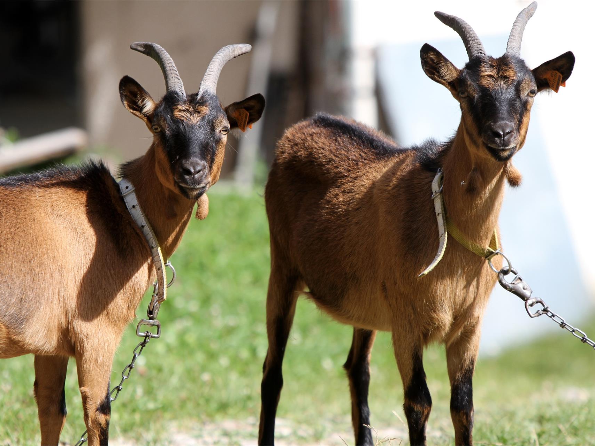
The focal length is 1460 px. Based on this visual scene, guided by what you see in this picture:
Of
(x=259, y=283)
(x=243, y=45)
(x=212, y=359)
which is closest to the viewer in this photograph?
(x=243, y=45)

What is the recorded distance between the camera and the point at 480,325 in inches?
315

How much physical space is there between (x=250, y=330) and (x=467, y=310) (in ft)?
24.5

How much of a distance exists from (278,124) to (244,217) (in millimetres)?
4566

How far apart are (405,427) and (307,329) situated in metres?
5.81

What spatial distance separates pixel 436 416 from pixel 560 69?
5.11 m

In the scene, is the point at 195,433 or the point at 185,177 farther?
the point at 195,433

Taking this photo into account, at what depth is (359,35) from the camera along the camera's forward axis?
20561 millimetres

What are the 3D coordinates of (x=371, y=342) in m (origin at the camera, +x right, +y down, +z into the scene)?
(0.51, 0.82, 10.03)

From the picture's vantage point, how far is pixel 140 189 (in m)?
8.16

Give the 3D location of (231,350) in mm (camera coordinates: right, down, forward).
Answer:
(-642, 1245, 14220)

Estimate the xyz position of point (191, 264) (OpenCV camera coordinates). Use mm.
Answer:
(-1214, 475, 16784)

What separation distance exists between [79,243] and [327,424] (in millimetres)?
4347

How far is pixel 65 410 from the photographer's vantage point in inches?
325

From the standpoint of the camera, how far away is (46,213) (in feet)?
24.9

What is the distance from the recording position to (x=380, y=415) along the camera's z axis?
1226 centimetres

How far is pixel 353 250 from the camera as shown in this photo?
8.75m

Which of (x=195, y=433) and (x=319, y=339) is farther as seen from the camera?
(x=319, y=339)

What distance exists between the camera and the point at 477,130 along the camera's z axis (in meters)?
7.06

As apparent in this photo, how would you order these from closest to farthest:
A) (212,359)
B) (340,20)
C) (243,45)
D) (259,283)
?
(243,45), (212,359), (259,283), (340,20)

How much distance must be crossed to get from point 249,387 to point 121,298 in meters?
5.46

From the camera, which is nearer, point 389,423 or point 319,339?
point 389,423

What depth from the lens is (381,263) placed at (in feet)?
27.0
